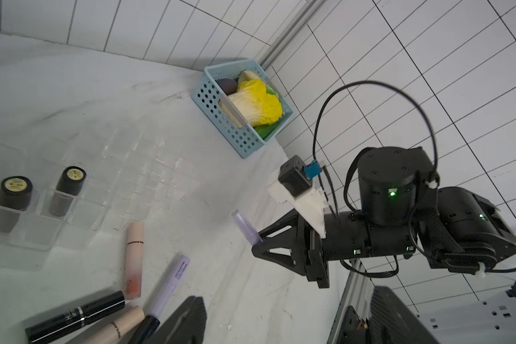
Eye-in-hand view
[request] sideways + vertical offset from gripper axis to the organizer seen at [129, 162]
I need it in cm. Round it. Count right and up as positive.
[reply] [-23, -5]
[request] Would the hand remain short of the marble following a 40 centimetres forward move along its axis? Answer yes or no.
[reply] No
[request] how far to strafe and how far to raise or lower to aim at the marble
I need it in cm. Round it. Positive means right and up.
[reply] [-33, +5]
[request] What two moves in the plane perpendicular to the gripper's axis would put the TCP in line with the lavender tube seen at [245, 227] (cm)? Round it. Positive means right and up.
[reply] [-4, -11]
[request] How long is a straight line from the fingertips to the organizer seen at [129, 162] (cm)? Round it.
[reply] 35
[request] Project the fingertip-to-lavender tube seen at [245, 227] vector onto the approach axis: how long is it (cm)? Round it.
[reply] 18
